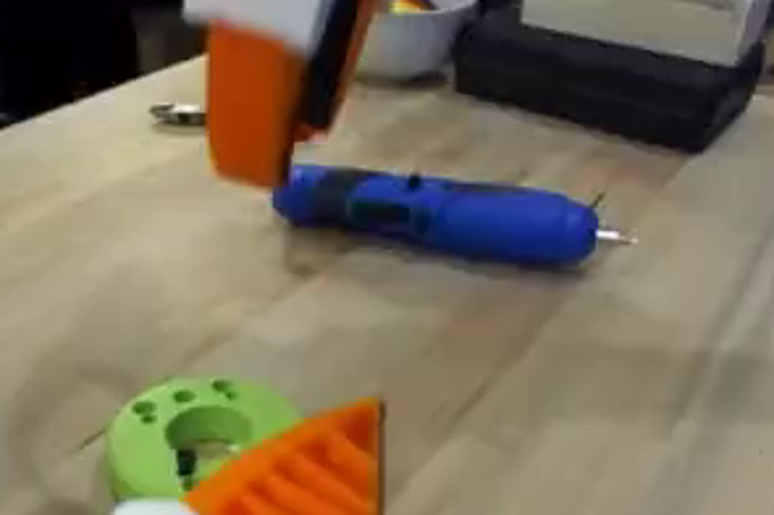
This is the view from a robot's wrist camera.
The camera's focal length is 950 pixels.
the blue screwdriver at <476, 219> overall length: 23.7 centimetres
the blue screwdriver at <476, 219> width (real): 4.3 centimetres
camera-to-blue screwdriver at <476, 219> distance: 58.0 centimetres
